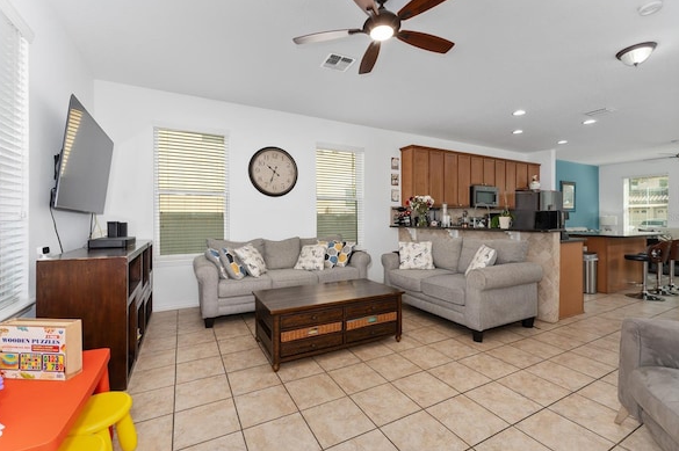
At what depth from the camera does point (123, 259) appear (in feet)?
6.85

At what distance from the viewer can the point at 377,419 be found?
1918mm

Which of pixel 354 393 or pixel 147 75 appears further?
pixel 147 75

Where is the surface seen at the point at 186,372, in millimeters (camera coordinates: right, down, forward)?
(-1189, 1139, 2475)

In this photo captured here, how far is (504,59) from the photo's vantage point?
3.05m

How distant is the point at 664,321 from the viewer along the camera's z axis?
168 centimetres

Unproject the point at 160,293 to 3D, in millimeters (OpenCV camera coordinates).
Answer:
(-2249, 855, 3981)

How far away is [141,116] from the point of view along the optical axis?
3797 mm

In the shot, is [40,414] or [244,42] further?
[244,42]

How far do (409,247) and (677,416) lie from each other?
298 centimetres

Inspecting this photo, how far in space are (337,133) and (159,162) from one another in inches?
103

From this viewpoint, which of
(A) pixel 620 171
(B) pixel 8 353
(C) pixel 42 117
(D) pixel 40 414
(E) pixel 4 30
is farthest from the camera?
(A) pixel 620 171

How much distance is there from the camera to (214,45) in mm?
2816

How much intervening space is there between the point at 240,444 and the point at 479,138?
617 centimetres

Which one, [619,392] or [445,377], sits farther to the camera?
[445,377]

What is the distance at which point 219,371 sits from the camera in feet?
8.19

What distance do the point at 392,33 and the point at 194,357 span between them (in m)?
2.98

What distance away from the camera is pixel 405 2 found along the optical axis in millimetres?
2243

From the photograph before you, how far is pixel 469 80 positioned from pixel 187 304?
440 centimetres

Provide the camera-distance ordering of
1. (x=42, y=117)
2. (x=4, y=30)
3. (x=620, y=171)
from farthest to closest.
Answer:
(x=620, y=171), (x=42, y=117), (x=4, y=30)

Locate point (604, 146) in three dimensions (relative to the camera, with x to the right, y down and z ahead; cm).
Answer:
(553, -166, 663)

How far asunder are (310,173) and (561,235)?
339 centimetres

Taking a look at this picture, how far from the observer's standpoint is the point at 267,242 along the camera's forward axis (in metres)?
4.32
